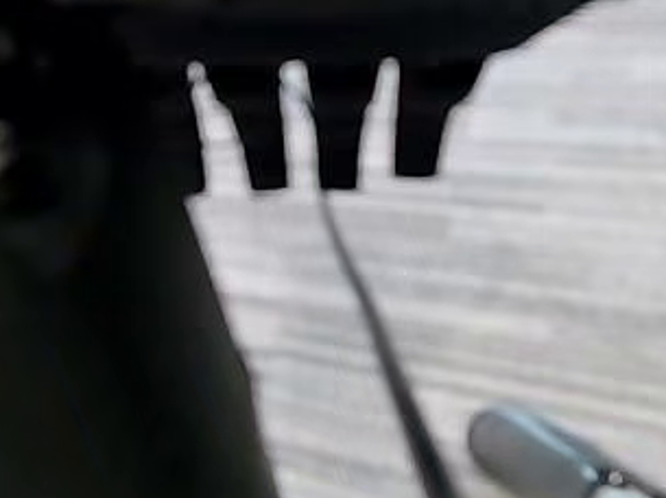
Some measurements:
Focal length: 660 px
1. At what distance from the camera does the point at (330, 387) appear? Reply in plain English.
Roughly 66.2 cm.
2. At what distance from the camera does the point at (276, 400) appear? Reply in plain English.
Roughly 68.1 cm.
3. At what distance from the camera does the point at (415, 105) appear? Reply in plain English.
Roughly 11.8 cm.
4. At what distance from the camera does the point at (394, 199) appear? Reply in plain English.
Roughly 68.3 cm.
5. At what distance from the camera does the point at (516, 140) appear? Reply in plain English.
Roughly 64.8 cm.
6. At what distance from the camera does the point at (413, 309) appear? Reply in plain English.
Roughly 64.9 cm.
